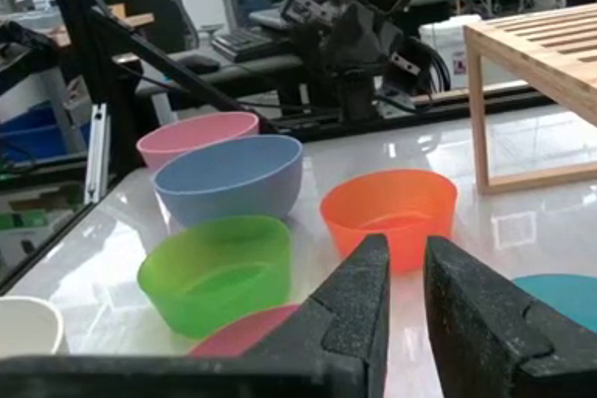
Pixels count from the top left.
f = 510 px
end effector tip to the green bowl seen at (x=215, y=271) distance	389 millimeters
